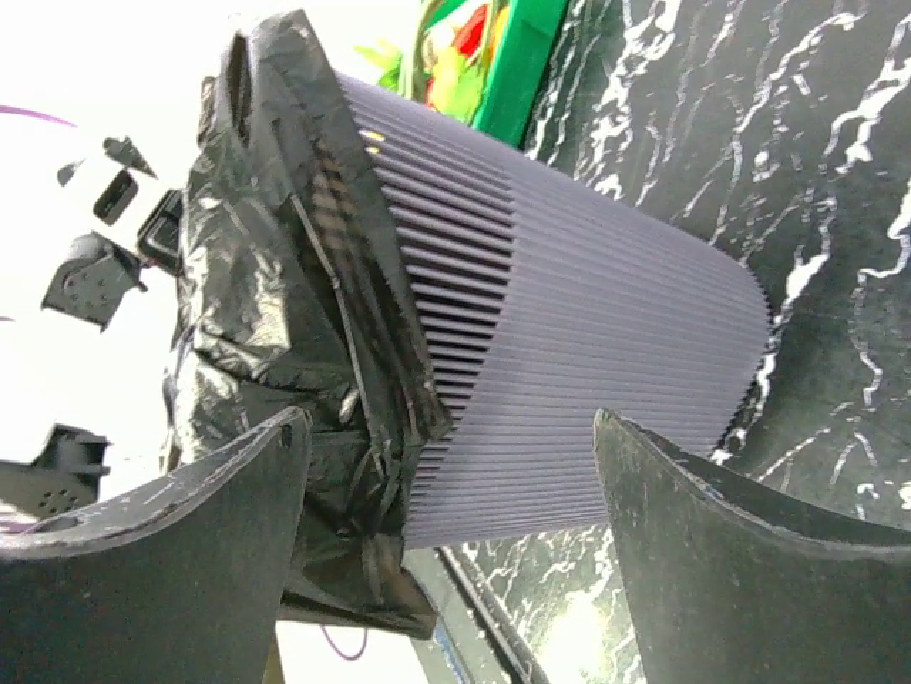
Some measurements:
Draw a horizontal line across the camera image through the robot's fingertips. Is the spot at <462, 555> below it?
Yes.
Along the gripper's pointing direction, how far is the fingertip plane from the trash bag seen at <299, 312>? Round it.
Around 4 cm.
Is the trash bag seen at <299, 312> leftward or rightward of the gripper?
Left.
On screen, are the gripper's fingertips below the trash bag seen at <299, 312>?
Yes.
